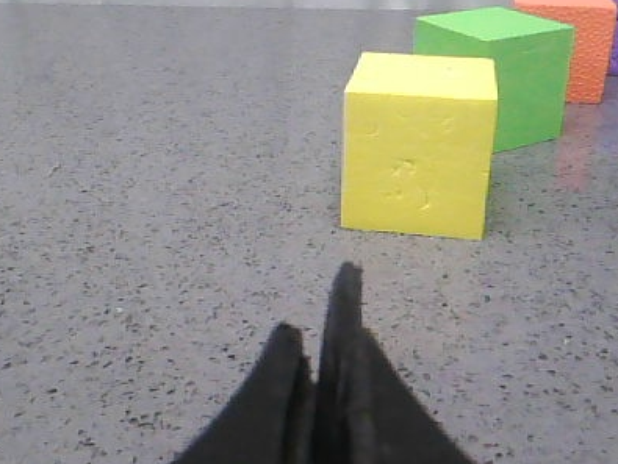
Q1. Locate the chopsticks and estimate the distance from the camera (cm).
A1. no chopsticks in this image

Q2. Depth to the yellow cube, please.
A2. 30.5 cm

